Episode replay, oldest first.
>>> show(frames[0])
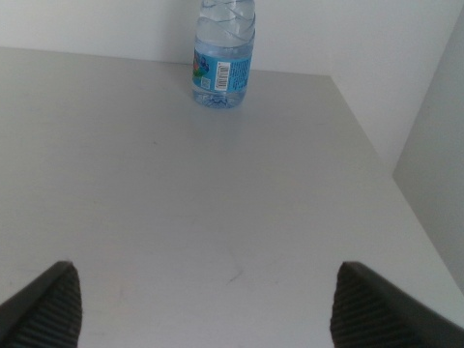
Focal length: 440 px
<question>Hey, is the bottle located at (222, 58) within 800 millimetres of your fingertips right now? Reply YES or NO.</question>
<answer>YES.</answer>
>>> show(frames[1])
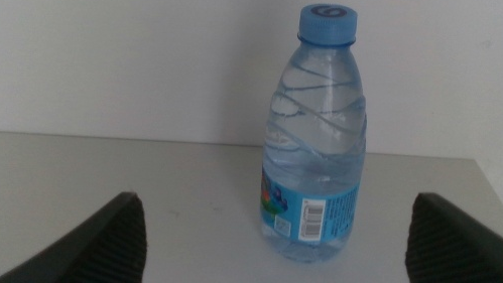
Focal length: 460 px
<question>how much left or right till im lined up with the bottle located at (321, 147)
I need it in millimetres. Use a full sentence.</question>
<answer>For the fingers to line up with the bottle located at (321, 147), the hand should shift 33 millimetres right.</answer>
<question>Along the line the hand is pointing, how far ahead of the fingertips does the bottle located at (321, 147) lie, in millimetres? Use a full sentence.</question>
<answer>Projected onto the approach axis, the distance from the fingertips to the bottle located at (321, 147) comes to 147 millimetres.</answer>
